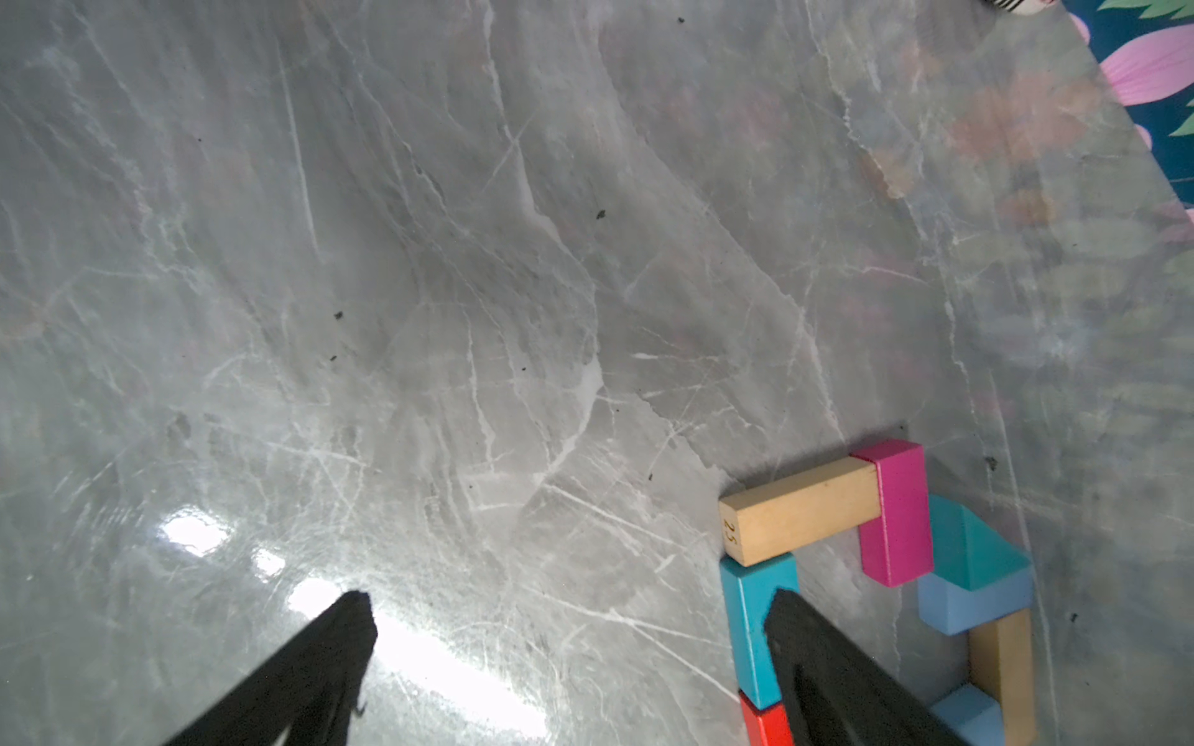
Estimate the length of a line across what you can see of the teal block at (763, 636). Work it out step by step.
True size ≈ 6.2 cm
Edge pixels: (758, 564), (768, 706)
Apparent size = sqrt((768 - 758)^2 + (706 - 564)^2) = 142 px
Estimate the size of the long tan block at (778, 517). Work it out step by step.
True size ≈ 7.8 cm
Edge pixels: (723, 536), (878, 485)
Apparent size = sqrt((878 - 723)^2 + (536 - 485)^2) = 163 px
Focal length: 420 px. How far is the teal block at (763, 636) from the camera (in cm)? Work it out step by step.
Distance = focal length * true size / apparent size = 420 * 6.2 / 142 = 18.3 cm
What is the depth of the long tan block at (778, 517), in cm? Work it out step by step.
Distance = focal length * true size / apparent size = 420 * 7.8 / 163 = 20.1 cm
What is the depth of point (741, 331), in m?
0.19
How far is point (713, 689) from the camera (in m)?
0.20
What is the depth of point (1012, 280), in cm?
22.9
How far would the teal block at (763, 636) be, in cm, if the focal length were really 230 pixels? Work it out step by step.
Distance = focal length * true size / apparent size = 230 * 6.2 / 142 = 10.0 cm
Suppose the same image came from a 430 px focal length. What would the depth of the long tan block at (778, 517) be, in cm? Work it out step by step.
Distance = focal length * true size / apparent size = 430 * 7.8 / 163 = 20.6 cm
